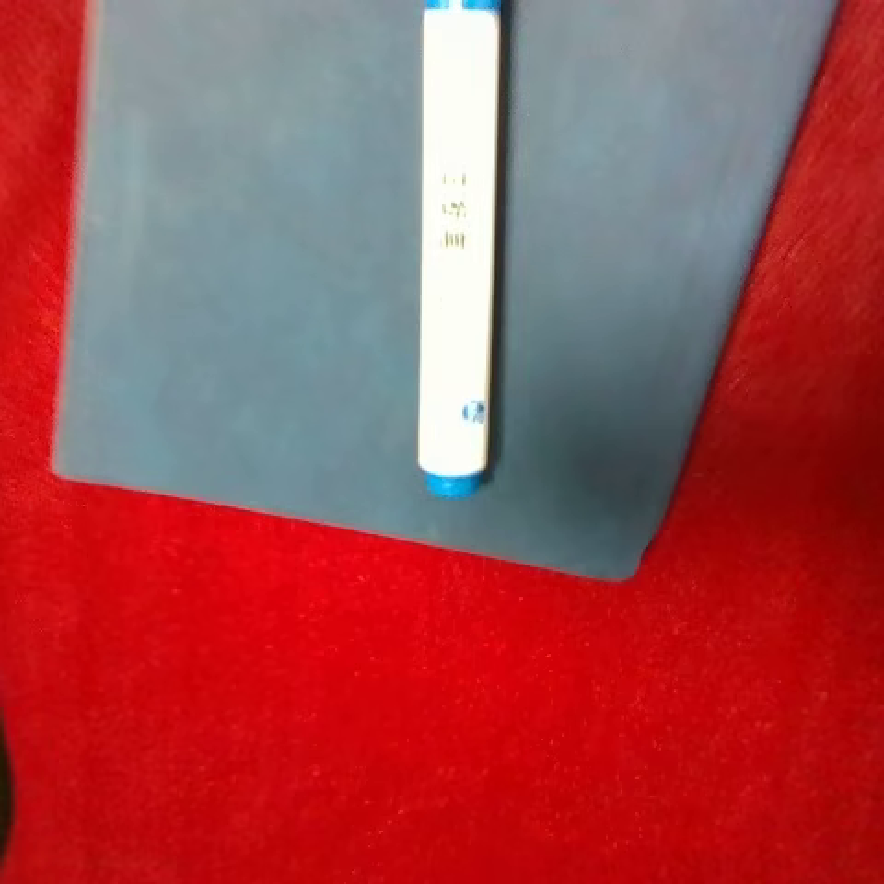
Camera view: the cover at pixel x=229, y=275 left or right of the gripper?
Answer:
left
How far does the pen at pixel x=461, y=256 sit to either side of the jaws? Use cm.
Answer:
0.6 to the right
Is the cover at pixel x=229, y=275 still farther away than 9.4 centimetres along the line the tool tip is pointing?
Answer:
yes
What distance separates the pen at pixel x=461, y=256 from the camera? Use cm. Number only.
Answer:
24.7
